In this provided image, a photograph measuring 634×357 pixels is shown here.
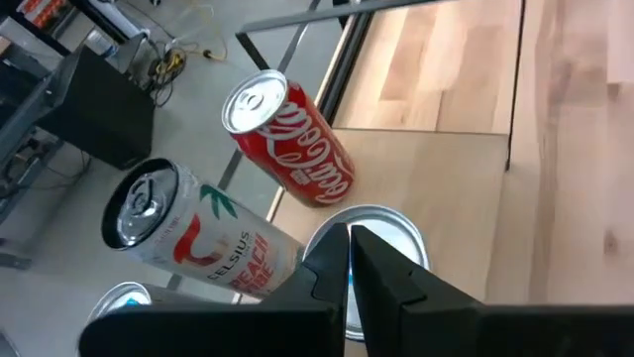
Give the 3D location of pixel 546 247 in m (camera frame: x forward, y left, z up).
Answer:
(0.252, -0.179, -0.052)

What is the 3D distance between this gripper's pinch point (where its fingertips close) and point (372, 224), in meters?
0.027

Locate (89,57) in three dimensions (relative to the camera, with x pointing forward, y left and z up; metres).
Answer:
(1.960, 1.421, 0.767)

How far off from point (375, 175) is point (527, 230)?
133 mm

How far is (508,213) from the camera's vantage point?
0.274 metres

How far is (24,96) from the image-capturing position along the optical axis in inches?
80.98

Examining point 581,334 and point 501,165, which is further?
point 501,165

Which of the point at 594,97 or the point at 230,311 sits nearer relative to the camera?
the point at 230,311

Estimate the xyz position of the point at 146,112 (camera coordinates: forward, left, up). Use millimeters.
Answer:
(2247, 1223, 485)

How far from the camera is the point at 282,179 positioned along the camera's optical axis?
0.825 ft

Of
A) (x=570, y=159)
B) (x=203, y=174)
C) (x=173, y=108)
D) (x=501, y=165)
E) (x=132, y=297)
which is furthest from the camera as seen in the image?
(x=173, y=108)

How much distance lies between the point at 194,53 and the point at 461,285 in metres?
2.716

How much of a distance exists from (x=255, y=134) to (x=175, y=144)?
2.016 metres

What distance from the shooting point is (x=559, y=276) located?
23.9cm

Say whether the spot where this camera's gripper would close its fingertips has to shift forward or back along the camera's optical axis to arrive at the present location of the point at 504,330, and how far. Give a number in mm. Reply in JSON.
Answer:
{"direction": "back", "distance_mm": 75}

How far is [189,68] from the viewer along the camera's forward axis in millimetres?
2404

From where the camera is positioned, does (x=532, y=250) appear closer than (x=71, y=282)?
Yes

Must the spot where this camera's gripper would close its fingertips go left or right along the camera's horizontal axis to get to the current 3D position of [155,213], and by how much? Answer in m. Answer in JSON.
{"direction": "left", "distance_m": 0.092}

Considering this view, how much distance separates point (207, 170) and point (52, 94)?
964 mm

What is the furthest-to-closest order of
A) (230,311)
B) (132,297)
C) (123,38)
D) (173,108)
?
(123,38) → (173,108) → (132,297) → (230,311)

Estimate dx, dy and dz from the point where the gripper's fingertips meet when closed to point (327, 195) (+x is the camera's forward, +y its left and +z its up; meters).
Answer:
(0.169, 0.004, 0.007)

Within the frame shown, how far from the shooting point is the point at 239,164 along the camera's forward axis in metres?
1.689

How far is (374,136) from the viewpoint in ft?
1.036

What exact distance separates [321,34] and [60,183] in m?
2.163

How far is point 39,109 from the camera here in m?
1.742

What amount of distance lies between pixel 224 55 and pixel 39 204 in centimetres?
179.8

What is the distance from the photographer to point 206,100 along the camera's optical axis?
209.9 centimetres
